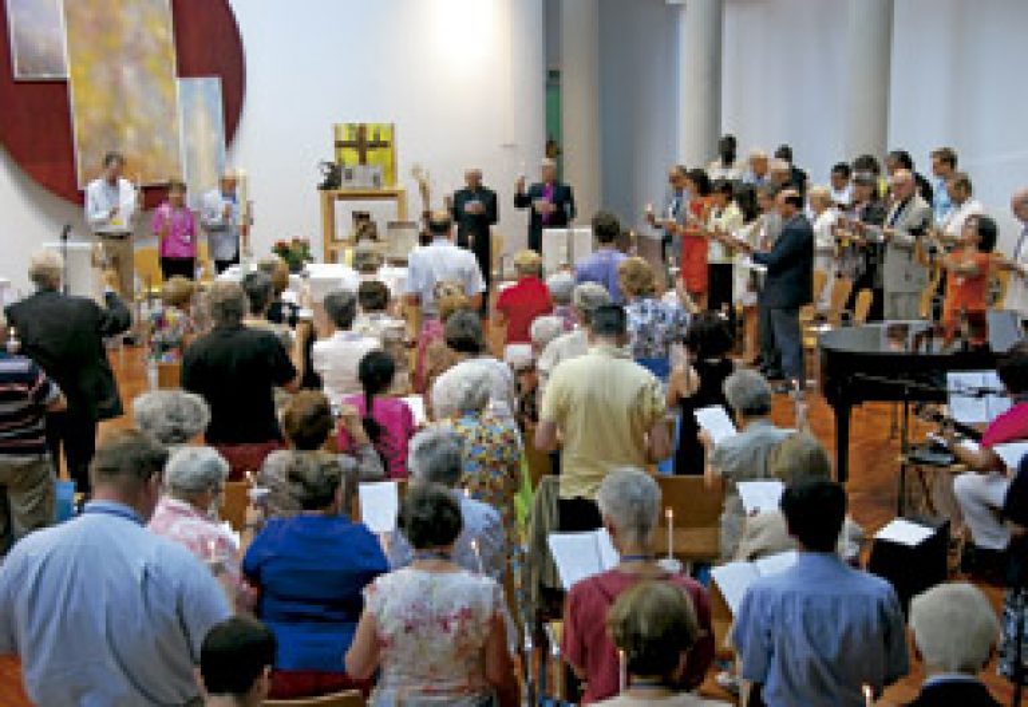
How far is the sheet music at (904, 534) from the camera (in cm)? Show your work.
Edges: (873, 537), (936, 531)
True span ≈ 26.7 cm
Span in the image = √((936 - 873)² + (537 - 531)²) = 63 px
Focal length ≈ 1240 px
Distance = focal length · true span / span in the image = 1240 · 26.7 / 63 = 525.5 cm
